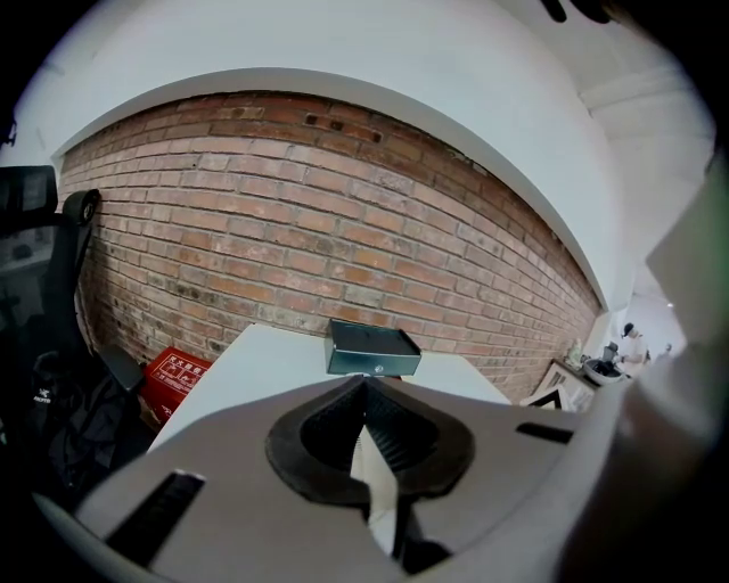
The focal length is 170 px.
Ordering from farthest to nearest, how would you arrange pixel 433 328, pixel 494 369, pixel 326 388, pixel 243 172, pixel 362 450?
1. pixel 494 369
2. pixel 433 328
3. pixel 243 172
4. pixel 362 450
5. pixel 326 388

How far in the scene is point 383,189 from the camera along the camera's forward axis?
1.453ft

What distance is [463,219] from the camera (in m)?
0.499

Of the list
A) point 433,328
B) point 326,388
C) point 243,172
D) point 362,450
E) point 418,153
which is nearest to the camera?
point 326,388

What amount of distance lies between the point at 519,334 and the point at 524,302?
18.4cm

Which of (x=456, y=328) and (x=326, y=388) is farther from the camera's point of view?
(x=456, y=328)

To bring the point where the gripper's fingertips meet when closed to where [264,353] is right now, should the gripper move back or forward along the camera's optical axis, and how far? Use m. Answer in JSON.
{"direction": "forward", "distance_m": 0.271}

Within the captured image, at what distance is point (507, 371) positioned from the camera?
0.771 m

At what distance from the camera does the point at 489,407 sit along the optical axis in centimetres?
6.0

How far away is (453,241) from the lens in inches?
20.28

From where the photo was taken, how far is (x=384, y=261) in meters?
0.497

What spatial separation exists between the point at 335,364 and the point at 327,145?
1.893 ft

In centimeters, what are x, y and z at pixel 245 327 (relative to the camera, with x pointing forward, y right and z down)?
(48.1, -37.7, 11.5)

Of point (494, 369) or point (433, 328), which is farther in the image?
point (494, 369)

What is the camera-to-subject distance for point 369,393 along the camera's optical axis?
9.7cm

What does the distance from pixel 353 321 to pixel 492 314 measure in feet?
1.910

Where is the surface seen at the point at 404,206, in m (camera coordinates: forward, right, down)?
(0.464, 0.119, -0.247)

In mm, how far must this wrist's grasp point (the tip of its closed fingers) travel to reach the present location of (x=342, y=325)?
386

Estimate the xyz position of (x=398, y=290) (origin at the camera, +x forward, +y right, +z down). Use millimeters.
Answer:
(527, 106, -1)

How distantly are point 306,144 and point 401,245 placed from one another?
1.309 ft

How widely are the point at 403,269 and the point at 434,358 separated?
35.2 cm

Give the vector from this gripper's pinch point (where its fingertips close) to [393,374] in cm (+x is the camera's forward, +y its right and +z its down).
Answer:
(31.8, 7.1, 16.7)

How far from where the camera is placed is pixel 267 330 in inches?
18.45

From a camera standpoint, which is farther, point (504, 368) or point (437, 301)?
point (504, 368)

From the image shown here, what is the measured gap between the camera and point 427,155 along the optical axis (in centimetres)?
42.9

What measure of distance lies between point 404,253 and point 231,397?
540 mm

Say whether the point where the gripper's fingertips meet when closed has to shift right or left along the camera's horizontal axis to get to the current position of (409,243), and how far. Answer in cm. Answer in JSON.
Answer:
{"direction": "right", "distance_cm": 12.8}
